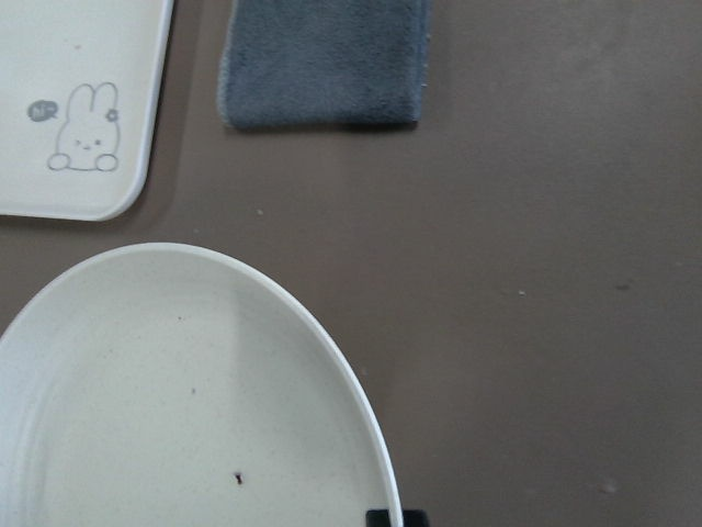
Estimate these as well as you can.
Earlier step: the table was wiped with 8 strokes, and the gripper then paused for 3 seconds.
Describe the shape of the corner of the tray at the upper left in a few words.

smoothly rounded

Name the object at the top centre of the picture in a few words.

folded grey cloth

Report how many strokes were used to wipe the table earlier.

The table was wiped with 8 strokes.

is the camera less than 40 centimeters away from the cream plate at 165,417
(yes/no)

Yes

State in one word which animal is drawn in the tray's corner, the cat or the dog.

Rabbit

